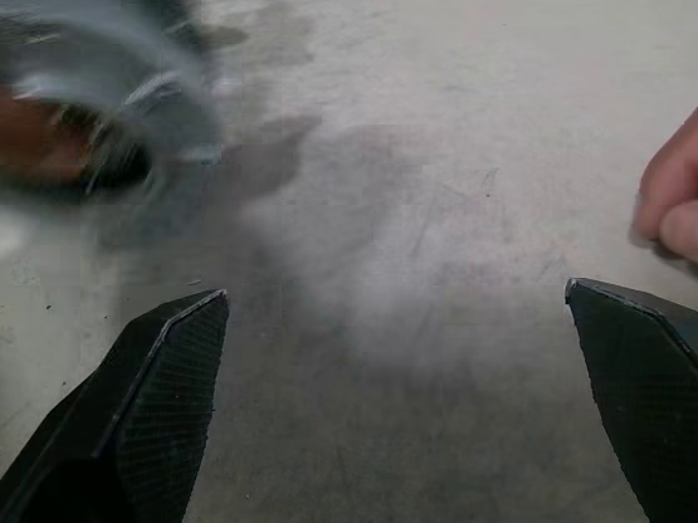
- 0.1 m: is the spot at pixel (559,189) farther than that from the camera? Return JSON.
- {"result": true}
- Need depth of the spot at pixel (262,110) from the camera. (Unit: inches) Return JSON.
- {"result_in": 9.8}
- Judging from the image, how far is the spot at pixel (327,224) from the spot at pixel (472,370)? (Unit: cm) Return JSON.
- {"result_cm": 7.9}
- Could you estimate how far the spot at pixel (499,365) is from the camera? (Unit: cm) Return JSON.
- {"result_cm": 14.4}
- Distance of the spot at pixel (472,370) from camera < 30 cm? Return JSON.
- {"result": true}
